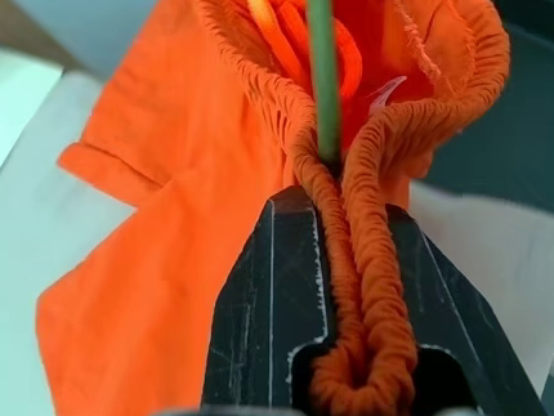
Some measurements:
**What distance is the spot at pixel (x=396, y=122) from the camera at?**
The camera is 3.1 inches from the spot at pixel (x=396, y=122).

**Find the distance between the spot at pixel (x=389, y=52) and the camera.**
Maybe 5.1 inches.

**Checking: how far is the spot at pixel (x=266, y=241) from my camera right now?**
2.7 inches or so.

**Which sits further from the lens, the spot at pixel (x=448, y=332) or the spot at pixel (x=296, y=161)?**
The more distant is the spot at pixel (x=296, y=161).

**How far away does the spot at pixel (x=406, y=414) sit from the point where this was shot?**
Around 2.3 inches.

